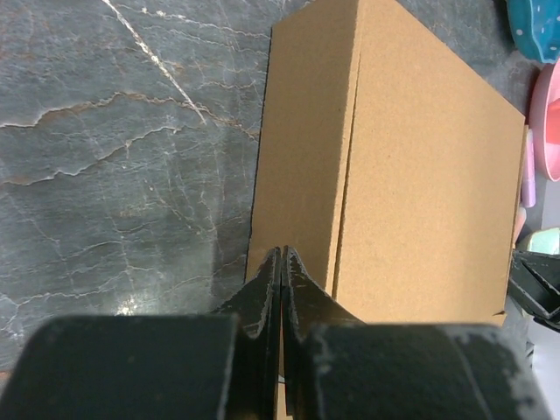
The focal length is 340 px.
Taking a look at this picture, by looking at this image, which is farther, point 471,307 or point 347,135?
point 471,307

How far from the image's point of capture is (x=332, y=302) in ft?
0.28

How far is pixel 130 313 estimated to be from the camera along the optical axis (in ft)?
0.51

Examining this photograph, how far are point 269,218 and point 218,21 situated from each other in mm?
102

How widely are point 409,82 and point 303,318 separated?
0.15m

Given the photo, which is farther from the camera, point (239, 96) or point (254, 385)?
point (239, 96)

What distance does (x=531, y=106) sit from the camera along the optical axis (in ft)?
1.64

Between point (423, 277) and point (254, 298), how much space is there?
0.486ft

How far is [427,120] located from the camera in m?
0.19

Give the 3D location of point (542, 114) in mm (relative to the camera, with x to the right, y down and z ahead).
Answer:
(364, -137, 480)

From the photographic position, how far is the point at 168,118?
15.8 cm

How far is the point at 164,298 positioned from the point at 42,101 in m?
0.10

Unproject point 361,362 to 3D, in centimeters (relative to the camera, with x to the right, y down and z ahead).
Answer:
(0.7, 1.4, 3.1)

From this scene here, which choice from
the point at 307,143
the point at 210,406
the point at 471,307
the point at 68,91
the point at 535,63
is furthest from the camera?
the point at 535,63

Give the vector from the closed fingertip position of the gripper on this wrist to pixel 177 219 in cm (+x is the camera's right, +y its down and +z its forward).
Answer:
(-5.0, -1.5, 1.6)

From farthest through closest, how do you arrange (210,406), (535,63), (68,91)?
(535,63), (68,91), (210,406)

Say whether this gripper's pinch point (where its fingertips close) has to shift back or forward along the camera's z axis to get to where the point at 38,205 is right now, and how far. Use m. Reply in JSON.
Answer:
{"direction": "back", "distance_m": 0.021}

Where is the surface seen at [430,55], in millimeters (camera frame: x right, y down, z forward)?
(80, -86, 187)

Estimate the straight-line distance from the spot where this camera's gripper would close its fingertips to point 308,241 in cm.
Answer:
1.6

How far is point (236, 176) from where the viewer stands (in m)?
0.18

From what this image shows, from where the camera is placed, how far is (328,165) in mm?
151

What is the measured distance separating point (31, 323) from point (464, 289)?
256 mm

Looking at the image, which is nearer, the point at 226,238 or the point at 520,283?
the point at 226,238

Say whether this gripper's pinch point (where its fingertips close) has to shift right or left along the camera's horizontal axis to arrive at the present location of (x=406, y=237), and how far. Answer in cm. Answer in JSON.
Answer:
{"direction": "right", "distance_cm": 6.8}

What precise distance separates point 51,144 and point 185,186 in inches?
2.24

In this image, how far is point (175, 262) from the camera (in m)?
0.17

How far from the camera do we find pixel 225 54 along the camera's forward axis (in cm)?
17.4
